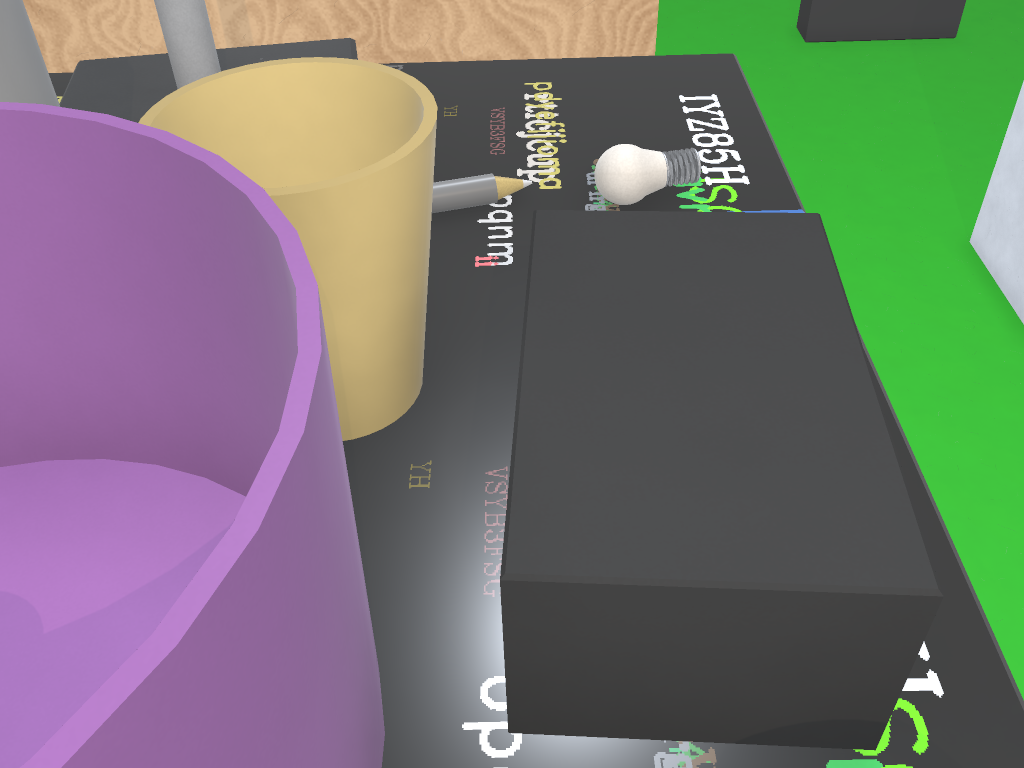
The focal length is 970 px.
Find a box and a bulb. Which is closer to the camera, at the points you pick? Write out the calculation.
Box: pixel (703, 491), depth ≈ 16.6 cm
Bulb: pixel (643, 172), depth ≈ 31.6 cm
Comparison: 16.6 < 31.6
Closer to the camera: box
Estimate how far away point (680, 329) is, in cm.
20.0
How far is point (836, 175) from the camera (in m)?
2.151
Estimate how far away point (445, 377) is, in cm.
26.5
